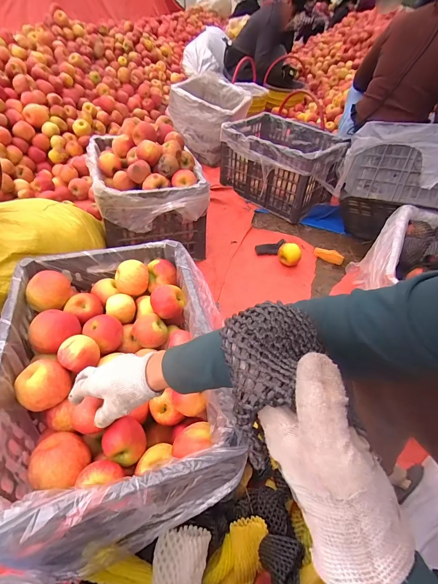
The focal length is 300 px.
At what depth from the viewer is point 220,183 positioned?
5.289ft

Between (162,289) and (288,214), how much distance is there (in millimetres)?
974

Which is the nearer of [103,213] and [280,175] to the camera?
[103,213]

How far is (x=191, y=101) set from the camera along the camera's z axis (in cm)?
156.2

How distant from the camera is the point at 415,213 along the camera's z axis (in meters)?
0.942

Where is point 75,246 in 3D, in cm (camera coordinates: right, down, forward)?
(-36.3, -11.5, 76.9)

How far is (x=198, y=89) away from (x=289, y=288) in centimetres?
154.8

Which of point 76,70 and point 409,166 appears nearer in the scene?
point 409,166

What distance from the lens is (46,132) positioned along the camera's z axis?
4.821 ft

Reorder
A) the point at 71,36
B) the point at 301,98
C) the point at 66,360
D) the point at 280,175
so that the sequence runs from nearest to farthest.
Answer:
the point at 66,360, the point at 280,175, the point at 71,36, the point at 301,98

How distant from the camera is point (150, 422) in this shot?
57.1 centimetres

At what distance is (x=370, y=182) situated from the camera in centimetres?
105.4

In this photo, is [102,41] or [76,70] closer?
[76,70]

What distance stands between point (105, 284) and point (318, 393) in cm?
62.1

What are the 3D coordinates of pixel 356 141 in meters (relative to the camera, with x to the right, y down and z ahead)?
(0.503, -0.551, 1.112)

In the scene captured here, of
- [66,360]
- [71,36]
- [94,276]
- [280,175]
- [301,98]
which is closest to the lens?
[66,360]

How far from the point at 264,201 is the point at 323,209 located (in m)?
0.283

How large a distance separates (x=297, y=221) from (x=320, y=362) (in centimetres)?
135.6

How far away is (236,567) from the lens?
0.508 m

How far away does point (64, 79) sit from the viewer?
172.6 centimetres

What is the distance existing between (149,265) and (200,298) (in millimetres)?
173

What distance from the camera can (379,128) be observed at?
106.6 centimetres

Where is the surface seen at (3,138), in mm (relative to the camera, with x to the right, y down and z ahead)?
(-926, -657, 1304)
